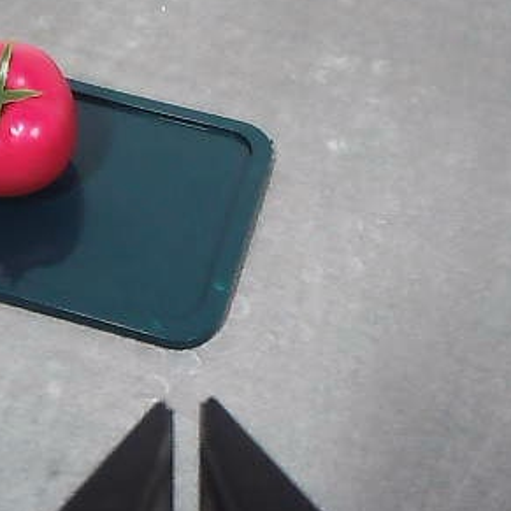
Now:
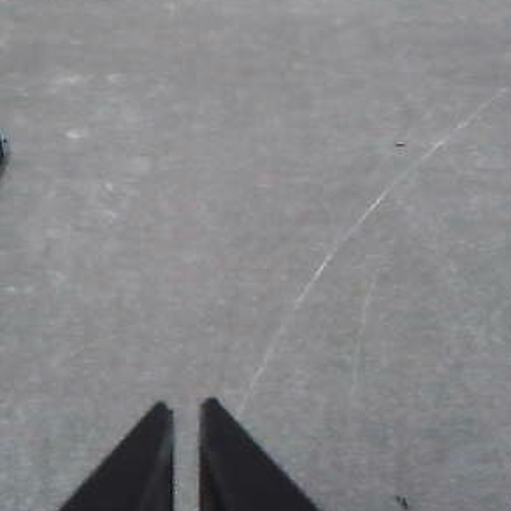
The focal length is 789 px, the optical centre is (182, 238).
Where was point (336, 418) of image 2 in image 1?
out of view
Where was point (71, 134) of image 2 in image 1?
[332, 145]
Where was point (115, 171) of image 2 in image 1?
[367, 207]
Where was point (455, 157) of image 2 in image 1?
out of view
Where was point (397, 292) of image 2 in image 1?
out of view
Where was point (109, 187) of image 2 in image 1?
[360, 226]
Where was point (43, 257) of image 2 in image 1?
[297, 304]
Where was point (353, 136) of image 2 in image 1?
out of view
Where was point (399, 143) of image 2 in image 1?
out of view
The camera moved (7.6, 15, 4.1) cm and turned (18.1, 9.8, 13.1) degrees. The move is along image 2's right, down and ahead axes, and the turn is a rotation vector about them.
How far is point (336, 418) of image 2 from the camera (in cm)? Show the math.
Match in image 1: out of view, so can't triangulate
Estimated depth ≈ 28.0 cm
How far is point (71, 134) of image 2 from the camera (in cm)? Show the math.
Match in image 1: (332, 145)
Lens distortion: small
With the camera's turn undone = (332, 145) rotated by (-18.1, -9.8, -13.1) degrees = (200, 378)
Disparity in y = 378 − 134 = 244 px
Pixels from centre = 378 − 238 = 140 px
Depth = (focal length × move down − pixels from centre × move ahead) ÷ disparity = (789 × 15 − 140 × 4.1) ÷ 244 = (11835 − 574) ÷ 244 = 11261 ÷ 244 = 46.2 cm
